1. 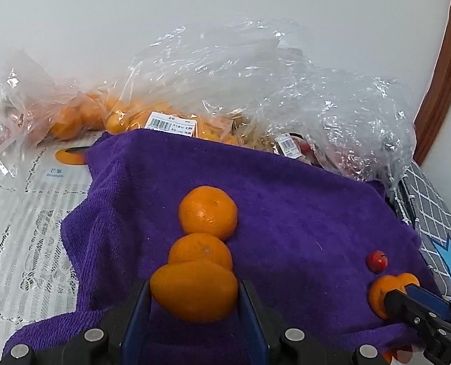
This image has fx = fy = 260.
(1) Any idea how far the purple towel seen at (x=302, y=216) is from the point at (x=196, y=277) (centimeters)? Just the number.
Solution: 18.3
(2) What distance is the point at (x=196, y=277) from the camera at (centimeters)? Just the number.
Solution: 10.7
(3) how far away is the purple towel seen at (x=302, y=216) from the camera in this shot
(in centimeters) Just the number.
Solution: 26.3
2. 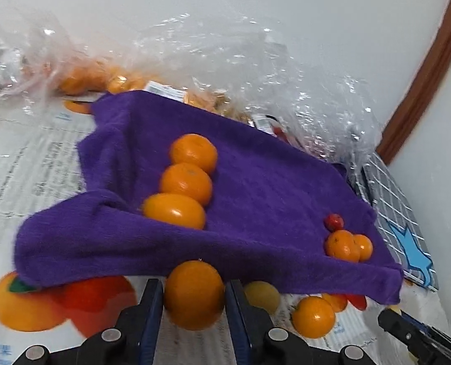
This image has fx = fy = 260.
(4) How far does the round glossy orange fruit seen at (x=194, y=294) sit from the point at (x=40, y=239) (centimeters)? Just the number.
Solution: 8.3
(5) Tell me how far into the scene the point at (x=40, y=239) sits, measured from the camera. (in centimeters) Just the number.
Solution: 10.3
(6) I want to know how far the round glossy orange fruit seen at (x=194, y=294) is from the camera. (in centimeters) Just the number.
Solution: 10.1
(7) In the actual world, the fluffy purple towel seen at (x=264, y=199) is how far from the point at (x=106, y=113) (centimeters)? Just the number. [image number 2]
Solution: 19.2
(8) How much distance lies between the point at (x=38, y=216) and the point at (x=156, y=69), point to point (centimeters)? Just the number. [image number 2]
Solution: 29.8
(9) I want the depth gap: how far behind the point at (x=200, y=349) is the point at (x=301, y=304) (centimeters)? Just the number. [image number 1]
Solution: 7.4
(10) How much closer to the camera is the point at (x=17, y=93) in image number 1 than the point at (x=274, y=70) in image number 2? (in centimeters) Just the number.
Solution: 23.8
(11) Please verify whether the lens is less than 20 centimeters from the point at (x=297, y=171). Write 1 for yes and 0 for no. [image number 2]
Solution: 0
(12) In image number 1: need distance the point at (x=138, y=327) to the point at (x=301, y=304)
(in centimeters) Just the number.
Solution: 13.1
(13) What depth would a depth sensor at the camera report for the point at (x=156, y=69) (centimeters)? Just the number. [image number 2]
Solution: 34.1
